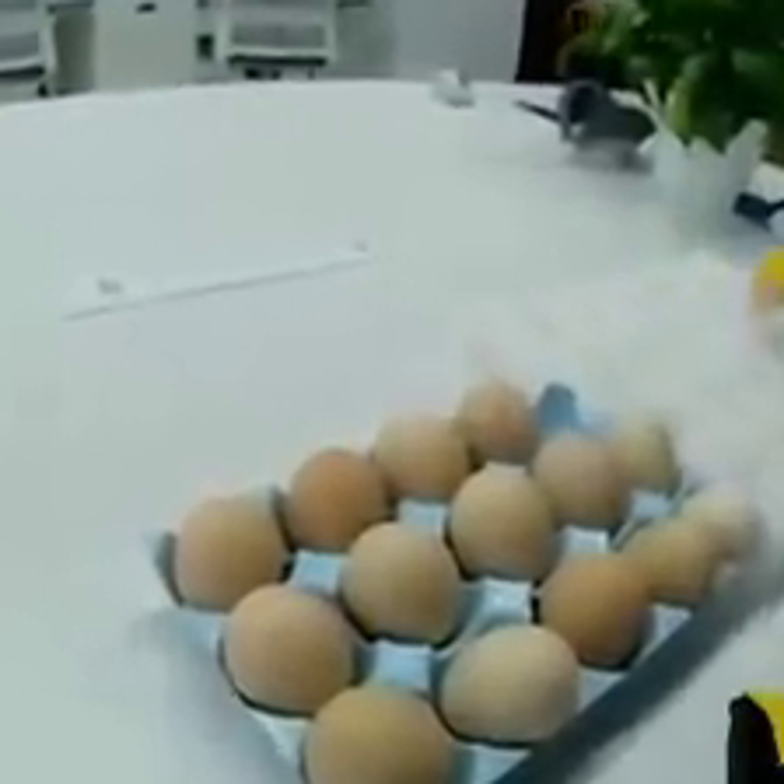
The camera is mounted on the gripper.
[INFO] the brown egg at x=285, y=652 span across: 4 cm
